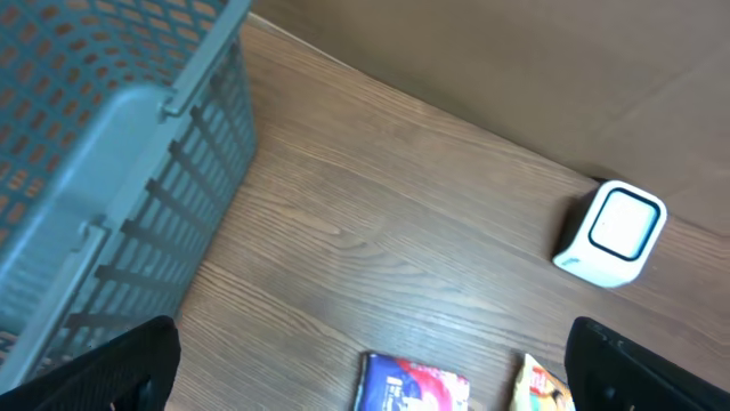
<question>Checking: how far is the spot at (121, 65) from the grey basket seen at (104, 150)? [mm] Roughly is fine. Reply in plain English.</question>
<answer>The segment joining the spot at (121, 65) and the grey basket seen at (104, 150) has a length of 119mm.</answer>
<question>camera to the grey basket seen at (104, 150) distance pls
[mm] Roughly is fine. Reply in plain English.</question>
<answer>The camera's distance to the grey basket seen at (104, 150) comes out to 513mm.</answer>
<question>What is the Euclidean distance between the spot at (419, 19) and the spot at (220, 315)? [mm] Roughly is fine. Reply in plain English.</question>
<answer>The real-world distance between the spot at (419, 19) and the spot at (220, 315) is approximately 476mm.</answer>
<question>The spot at (419, 19) or the spot at (321, 54), farther from camera? Reply in plain English.</question>
<answer>Of the spot at (419, 19) and the spot at (321, 54), the one sitting further away is the spot at (321, 54).</answer>
<question>What's the camera depth reading for the spot at (220, 315)? [mm] Roughly is fine. Reply in plain English.</question>
<answer>The z-distance from the camera to the spot at (220, 315) is 484mm.</answer>
<question>What distance separates the spot at (557, 235) from the camera? [mm] Roughly is fine. Reply in plain English.</question>
<answer>The estimated depth of the spot at (557, 235) from the camera is 552mm.</answer>
